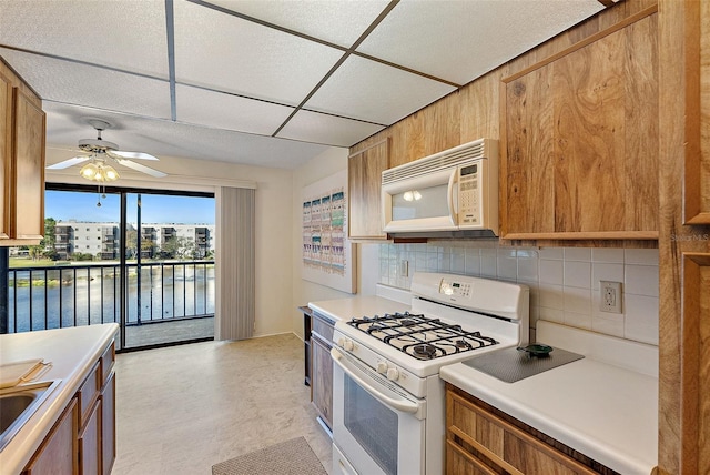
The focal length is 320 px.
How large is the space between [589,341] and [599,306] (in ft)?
0.50

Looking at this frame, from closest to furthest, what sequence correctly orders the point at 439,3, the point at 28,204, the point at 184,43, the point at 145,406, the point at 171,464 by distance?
the point at 439,3
the point at 184,43
the point at 28,204
the point at 171,464
the point at 145,406

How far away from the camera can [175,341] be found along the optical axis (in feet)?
13.9

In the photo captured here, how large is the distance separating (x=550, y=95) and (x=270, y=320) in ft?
14.1

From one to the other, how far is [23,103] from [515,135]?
88.0 inches

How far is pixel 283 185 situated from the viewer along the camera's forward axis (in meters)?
4.70

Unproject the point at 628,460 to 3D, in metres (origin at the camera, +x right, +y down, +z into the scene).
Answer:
(0.64, 0.52, 0.75)

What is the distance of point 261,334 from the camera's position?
4535 millimetres

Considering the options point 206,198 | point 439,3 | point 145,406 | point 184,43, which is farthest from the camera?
point 206,198

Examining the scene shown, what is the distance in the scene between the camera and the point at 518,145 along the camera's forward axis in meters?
1.29

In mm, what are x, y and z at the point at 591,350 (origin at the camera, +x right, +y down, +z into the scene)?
(990, 471, 1325)

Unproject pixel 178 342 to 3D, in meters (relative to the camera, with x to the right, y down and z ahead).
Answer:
(-2.34, 1.39, 4.20)

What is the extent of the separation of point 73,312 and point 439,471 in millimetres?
4789

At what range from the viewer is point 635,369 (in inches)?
47.0

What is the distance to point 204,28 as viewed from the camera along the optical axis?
1148 mm

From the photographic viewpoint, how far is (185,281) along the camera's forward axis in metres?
4.89

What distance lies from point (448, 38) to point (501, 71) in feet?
1.11

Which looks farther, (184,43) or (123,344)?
(123,344)

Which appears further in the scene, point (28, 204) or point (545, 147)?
point (28, 204)

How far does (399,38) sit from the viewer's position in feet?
3.99

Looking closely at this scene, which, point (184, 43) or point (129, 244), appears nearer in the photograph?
point (184, 43)

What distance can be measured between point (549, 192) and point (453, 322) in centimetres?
93

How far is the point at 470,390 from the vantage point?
113 centimetres
